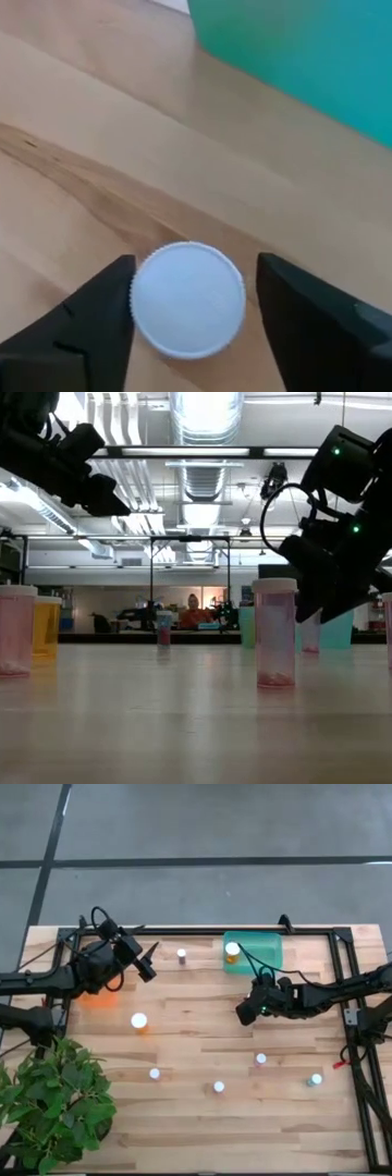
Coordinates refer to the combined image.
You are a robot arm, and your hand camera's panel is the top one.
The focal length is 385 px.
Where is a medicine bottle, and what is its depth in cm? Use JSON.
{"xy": [189, 299], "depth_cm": 8.9}
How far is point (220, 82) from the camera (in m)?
0.176
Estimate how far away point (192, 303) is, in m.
0.089
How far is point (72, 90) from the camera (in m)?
0.183
